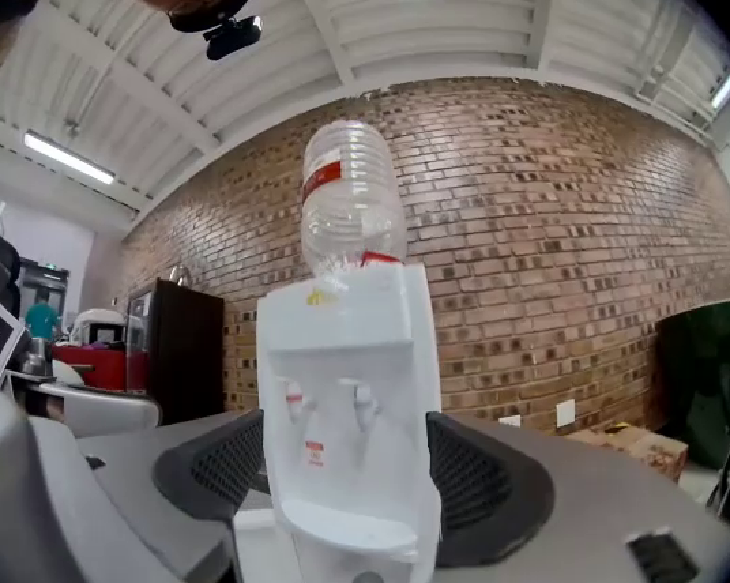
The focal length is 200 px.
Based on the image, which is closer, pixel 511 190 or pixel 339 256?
pixel 339 256

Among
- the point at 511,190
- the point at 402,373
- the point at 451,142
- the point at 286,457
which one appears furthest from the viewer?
the point at 451,142

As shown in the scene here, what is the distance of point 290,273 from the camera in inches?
37.52

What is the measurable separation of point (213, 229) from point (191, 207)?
555 millimetres

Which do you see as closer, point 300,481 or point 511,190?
point 300,481

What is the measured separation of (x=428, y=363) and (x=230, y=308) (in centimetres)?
112.2

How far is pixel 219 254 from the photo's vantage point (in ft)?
3.682

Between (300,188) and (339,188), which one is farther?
(300,188)

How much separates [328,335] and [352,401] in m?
0.104

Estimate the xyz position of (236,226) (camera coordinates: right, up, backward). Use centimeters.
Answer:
(-80.4, 42.4, -113.8)

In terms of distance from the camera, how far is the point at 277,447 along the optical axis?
27.6cm

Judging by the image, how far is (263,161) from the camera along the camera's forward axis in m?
1.236

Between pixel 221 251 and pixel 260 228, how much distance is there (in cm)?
33.4

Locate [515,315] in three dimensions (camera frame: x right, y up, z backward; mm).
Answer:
(570, -81, -687)

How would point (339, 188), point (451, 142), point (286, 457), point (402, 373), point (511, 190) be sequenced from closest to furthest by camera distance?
1. point (402, 373)
2. point (286, 457)
3. point (339, 188)
4. point (511, 190)
5. point (451, 142)

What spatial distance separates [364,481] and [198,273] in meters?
1.513

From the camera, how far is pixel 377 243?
0.380 meters

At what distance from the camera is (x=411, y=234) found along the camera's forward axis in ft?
2.810

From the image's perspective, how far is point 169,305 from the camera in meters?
0.668

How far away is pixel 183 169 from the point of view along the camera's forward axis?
69.94 inches

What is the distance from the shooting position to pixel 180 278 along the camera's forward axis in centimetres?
87.7

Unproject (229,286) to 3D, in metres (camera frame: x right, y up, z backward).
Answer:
(-0.774, 0.038, -1.037)

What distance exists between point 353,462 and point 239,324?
965 mm
